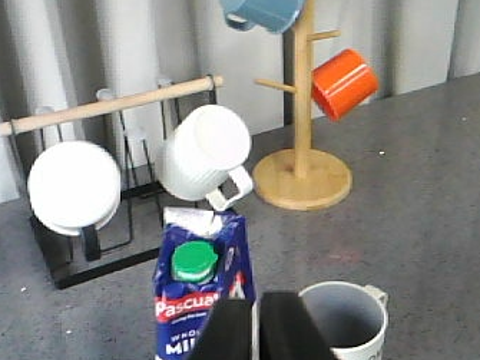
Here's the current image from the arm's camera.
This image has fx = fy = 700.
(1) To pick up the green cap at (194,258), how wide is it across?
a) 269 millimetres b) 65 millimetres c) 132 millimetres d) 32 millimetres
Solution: d
